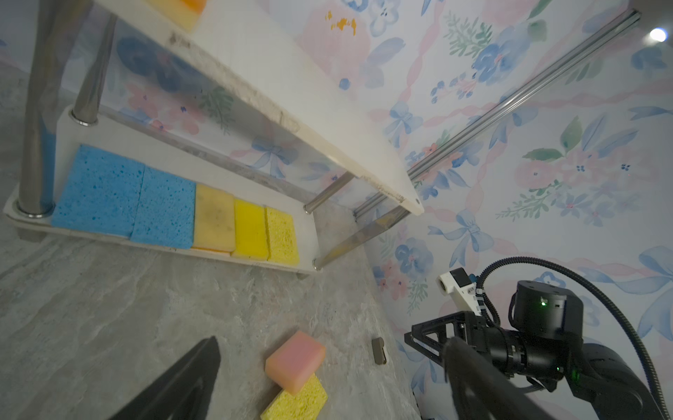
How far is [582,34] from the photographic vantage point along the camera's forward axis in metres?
0.643

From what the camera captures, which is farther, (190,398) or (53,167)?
(53,167)

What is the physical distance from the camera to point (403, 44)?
54.7 cm

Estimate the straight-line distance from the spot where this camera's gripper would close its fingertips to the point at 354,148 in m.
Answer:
0.267

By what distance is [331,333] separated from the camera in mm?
607

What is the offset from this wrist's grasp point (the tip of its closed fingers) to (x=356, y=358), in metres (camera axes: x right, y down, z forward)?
(0.068, 0.305, 0.532)

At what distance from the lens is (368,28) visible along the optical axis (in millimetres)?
503

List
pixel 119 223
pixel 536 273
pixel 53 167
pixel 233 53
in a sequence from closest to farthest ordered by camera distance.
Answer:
pixel 233 53 < pixel 53 167 < pixel 119 223 < pixel 536 273

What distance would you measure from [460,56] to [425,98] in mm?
117

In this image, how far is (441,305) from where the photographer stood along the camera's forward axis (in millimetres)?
789

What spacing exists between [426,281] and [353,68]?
0.680 metres

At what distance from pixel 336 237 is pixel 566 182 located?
26.48 inches

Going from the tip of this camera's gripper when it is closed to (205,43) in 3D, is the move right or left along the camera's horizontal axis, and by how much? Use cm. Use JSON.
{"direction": "left", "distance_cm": 9.4}

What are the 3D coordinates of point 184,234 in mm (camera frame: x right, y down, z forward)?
(-231, 27, 371)

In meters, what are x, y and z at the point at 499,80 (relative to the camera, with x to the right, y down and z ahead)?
(0.500, -0.376, 0.698)

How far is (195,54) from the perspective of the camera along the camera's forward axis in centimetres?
17.2

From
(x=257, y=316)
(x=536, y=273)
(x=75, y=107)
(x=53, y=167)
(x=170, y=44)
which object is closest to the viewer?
(x=170, y=44)

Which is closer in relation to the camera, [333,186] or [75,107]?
[75,107]

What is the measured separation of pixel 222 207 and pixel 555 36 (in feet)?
3.049

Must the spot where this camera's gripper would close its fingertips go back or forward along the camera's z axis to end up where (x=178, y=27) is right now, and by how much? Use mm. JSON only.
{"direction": "forward", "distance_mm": 66}

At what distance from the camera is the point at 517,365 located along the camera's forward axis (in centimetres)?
33.4

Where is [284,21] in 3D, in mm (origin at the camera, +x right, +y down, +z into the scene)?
(-89, -351, 454)

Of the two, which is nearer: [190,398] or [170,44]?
[190,398]

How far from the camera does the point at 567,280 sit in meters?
0.598

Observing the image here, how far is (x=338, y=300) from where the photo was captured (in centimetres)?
68.5

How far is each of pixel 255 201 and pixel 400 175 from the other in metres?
0.319

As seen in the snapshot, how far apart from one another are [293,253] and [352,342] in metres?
0.308
